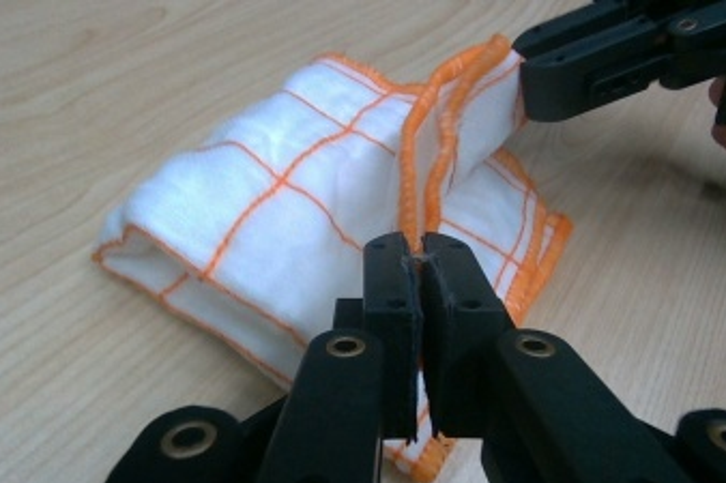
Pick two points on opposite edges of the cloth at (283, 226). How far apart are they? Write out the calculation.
Actual size ≈ 16.6 cm
Opposite edges: (115, 273), (519, 162)
Size in the image = √((519 − 115)² + (273 − 162)²) = 419 px
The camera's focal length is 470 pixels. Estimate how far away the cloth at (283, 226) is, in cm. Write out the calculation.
Distance from the camera = focal length × actual size ÷ size in the image = 470 × 16.6 ÷ 419 = 18.6 cm
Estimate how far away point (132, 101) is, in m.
0.212
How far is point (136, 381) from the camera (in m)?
0.139
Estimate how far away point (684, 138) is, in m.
0.266
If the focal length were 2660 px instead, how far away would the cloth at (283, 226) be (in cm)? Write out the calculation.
Distance from the camera = focal length × actual size ÷ size in the image = 2660 × 16.6 ÷ 419 = 105.4 cm
